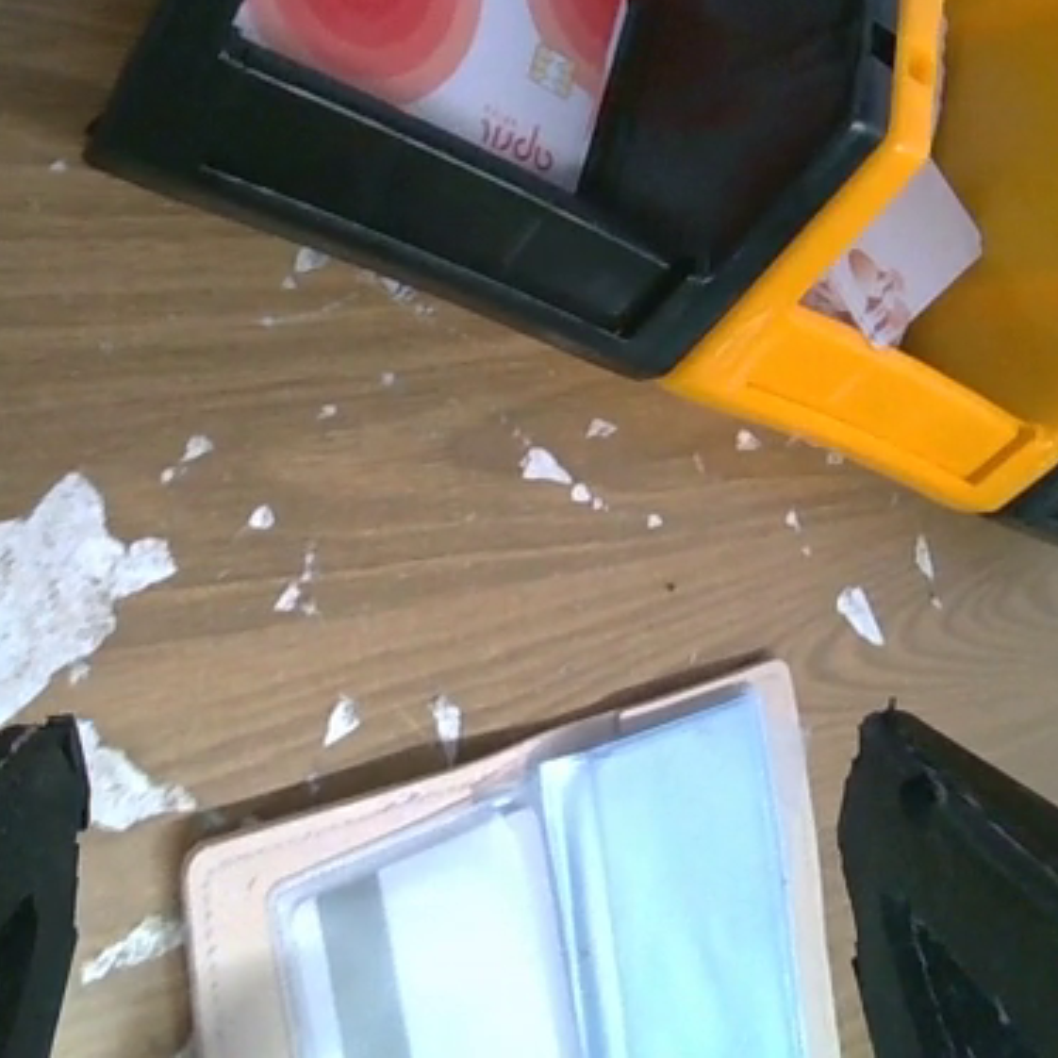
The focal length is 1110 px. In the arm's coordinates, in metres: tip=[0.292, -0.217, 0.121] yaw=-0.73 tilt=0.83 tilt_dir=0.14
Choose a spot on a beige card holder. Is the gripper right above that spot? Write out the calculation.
Beige card holder: at (233, 875)
Going straight down, the gripper lands at: (80, 684)
Error right in the picture: about 0.027 m
Error up in the picture: about -0.033 m
Picture right, in the arm's axes = (cos(yaw), sin(yaw)) = (cos(-0.73), sin(-0.73)) = (0.745, -0.667)
Picture up, in the arm's axes = (-sin(yaw), cos(yaw)) = (0.667, 0.745)
Move = error right * picture right + error up * picture up = 0.027 * (0.745, -0.667) + (-0.033) * (0.667, 0.745) = (-0.002, -0.043) m
New position = tip + move = (0.292, -0.217) + (-0.002, -0.043) = (0.290, -0.260) m
Distance to move = sqrt((-0.002)^2 + (-0.043)^2) = 0.043 m
Lined up (within 0.02 m)? 0.043 >= 0.02, so no
